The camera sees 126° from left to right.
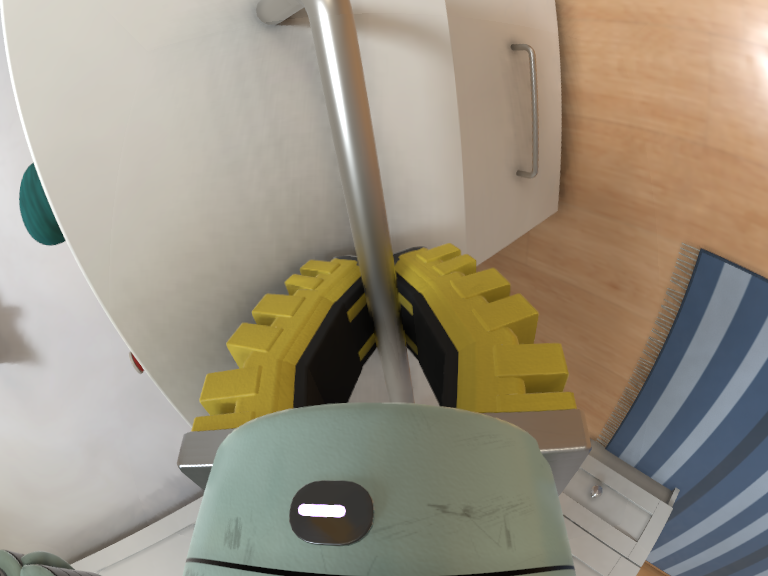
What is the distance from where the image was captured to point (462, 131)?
0.401 m

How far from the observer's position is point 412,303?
0.097 m

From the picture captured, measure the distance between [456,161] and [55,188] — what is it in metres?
0.152

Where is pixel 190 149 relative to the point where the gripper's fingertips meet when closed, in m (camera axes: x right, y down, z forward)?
(-0.054, -0.045, -0.036)

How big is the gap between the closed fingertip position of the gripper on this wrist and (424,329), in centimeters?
2.9

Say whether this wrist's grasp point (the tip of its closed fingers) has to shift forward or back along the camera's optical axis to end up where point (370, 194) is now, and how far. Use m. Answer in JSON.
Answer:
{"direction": "back", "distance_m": 0.035}

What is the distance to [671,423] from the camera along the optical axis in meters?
0.611

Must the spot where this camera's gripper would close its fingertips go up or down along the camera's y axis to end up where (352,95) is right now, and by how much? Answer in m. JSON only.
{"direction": "up", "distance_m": 0.048}

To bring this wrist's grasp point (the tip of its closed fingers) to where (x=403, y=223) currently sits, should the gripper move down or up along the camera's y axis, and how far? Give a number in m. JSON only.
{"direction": "up", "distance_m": 0.033}

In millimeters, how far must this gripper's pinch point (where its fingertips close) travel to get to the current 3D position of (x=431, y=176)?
63

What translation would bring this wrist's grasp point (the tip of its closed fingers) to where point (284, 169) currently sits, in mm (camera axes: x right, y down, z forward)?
(-32, -43, -15)

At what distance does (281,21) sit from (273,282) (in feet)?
0.280

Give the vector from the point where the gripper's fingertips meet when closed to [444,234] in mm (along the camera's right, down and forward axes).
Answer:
(28, -31, 45)

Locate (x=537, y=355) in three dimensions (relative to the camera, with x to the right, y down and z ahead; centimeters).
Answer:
(3.2, 1.4, 6.8)

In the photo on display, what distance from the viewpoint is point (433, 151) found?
13.9 centimetres

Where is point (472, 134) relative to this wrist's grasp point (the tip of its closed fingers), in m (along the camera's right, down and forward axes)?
(0.114, -0.205, 0.295)

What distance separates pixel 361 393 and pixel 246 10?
167 millimetres

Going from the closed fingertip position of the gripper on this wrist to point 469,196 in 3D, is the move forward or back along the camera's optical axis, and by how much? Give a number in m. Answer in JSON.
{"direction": "forward", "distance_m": 0.337}

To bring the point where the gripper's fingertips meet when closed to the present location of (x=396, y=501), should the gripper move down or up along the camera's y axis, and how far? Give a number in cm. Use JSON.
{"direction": "down", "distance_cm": 1.8}

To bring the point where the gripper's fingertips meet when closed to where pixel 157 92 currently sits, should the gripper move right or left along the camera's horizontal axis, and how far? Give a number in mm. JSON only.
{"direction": "left", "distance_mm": 61}
